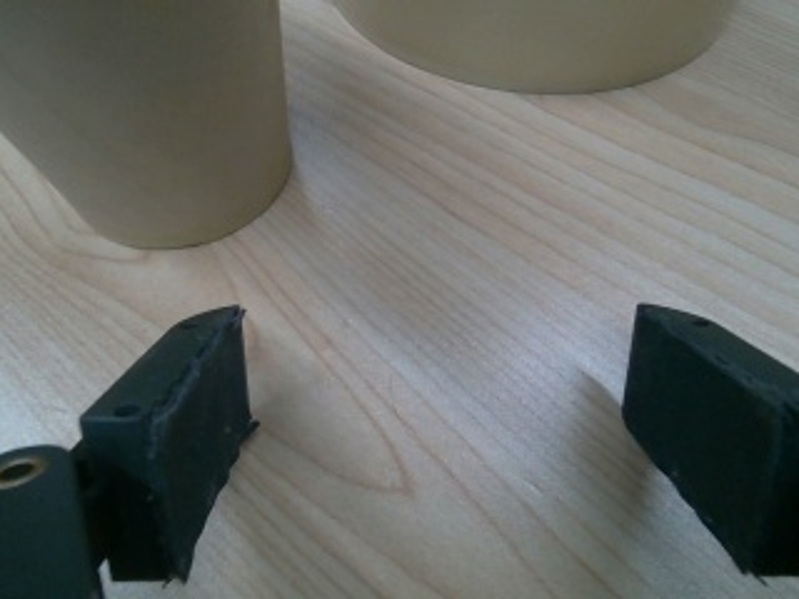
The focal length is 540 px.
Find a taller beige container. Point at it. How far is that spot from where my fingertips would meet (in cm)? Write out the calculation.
Where the fingertips would meet: at (431, 341), depth ≈ 11.2 cm
Taller beige container: at (543, 46), depth ≈ 13.6 cm
Ahead = object depth − fingertip depth = 13.6 − 11.2 = 2.4 cm
Right of the fingertips ≈ 3.0 cm
Down from the fingertips ≈ -7.2 cm
Straight-line distance = √(ahead² + right² + down²) = √(2.4² + 3.0² + (-7.2)²) = 8.2 cm
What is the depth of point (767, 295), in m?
0.117
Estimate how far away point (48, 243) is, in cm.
12.3
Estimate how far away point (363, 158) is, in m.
0.136
